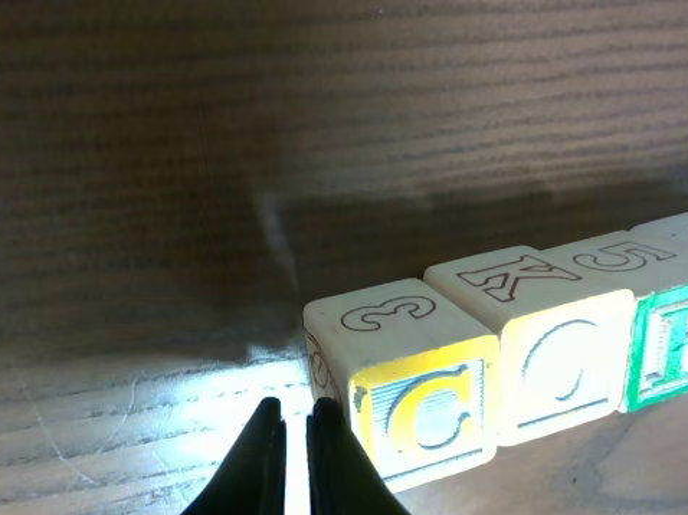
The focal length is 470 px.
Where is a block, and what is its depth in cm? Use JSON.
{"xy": [559, 315], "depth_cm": 8.7}
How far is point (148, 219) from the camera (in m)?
0.092
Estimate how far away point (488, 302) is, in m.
0.091
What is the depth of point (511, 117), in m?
0.105
